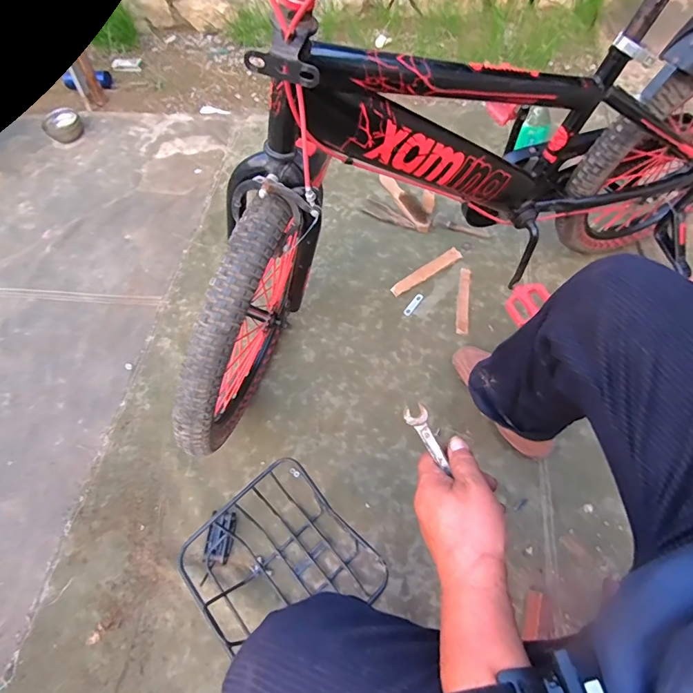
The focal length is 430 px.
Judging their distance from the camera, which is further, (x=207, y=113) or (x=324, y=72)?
(x=207, y=113)

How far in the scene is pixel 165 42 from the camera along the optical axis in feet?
5.952

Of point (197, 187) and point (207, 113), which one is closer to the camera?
point (197, 187)

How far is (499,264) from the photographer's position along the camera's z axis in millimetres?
1031

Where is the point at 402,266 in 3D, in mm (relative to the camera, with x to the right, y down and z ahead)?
(138, -197, 1063)

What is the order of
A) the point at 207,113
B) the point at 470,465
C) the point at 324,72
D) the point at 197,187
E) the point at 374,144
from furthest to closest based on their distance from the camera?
the point at 207,113 → the point at 197,187 → the point at 374,144 → the point at 324,72 → the point at 470,465

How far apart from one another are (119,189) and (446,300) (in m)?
1.048

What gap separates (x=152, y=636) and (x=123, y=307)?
724 mm

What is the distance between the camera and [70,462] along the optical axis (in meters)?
0.882

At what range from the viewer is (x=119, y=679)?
698mm

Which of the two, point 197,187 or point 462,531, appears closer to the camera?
point 462,531

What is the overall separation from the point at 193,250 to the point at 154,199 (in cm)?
27.3

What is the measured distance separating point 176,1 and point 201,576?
6.815ft

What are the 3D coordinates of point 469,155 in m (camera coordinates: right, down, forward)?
(0.172, -0.268, 0.603)

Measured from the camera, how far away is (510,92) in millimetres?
515

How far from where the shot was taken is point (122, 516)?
0.827 metres

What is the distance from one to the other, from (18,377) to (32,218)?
0.546m

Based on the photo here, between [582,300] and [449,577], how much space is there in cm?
29.2

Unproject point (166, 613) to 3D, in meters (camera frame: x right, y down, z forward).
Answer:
(-0.310, 0.461, 0.742)

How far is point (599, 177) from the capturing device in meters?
0.742

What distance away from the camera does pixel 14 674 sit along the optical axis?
2.289ft

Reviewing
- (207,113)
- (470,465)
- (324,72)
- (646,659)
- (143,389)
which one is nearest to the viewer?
(646,659)

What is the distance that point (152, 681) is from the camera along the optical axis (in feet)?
2.272
